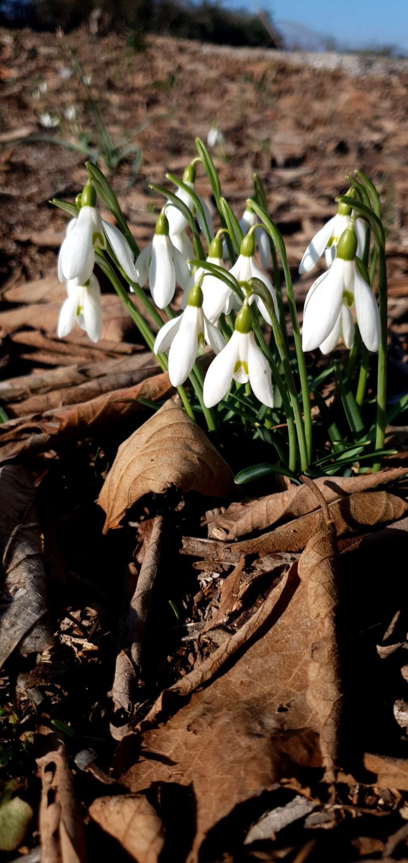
distance from the curled dead leaf near (163, 463) to the green stalk near (293, 324) is roughly 73 millimeters
The z-distance from the camera to the spot at (195, 510) is 345 millimeters.
Relative to the camera, the white snowdrop petal near (323, 309) sits at a depth of 287 millimeters.
